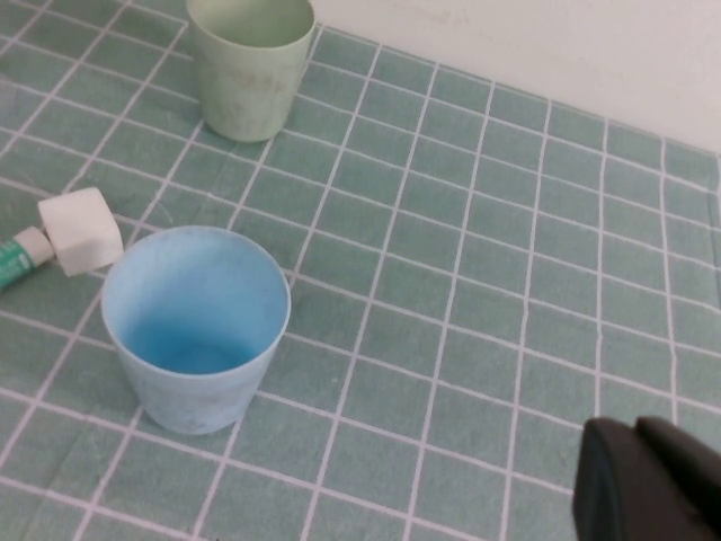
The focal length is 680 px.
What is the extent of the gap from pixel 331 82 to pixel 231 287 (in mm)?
258

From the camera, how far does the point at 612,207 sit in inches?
20.50

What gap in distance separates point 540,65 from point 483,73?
0.05 metres

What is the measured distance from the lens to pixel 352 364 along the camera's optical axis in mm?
392

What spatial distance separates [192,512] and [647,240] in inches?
14.67

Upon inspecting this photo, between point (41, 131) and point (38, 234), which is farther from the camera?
point (41, 131)

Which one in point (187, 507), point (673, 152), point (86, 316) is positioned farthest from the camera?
point (673, 152)

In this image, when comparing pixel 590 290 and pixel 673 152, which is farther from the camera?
pixel 673 152

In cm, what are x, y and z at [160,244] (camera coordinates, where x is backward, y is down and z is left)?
(-31.1, -1.6, 8.7)

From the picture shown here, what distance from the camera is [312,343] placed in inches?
15.55

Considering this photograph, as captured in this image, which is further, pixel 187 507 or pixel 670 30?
pixel 670 30

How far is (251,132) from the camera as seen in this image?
1.536 ft

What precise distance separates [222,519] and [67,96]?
1.007 ft

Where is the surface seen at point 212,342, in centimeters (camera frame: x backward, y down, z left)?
(-36.8, 3.4, 7.6)

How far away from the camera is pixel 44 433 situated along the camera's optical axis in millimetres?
334

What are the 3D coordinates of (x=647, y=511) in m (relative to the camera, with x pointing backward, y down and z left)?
(-0.082, 0.028, -0.035)

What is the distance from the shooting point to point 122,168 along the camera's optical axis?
0.44 m

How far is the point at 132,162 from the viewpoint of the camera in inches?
17.53

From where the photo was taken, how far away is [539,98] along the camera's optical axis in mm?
582

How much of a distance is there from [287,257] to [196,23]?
0.15 m

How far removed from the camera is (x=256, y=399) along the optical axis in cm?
36.7

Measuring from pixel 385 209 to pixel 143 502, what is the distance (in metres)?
0.24

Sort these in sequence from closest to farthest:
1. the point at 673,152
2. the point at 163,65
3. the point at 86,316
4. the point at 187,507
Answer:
the point at 187,507 < the point at 86,316 < the point at 163,65 < the point at 673,152
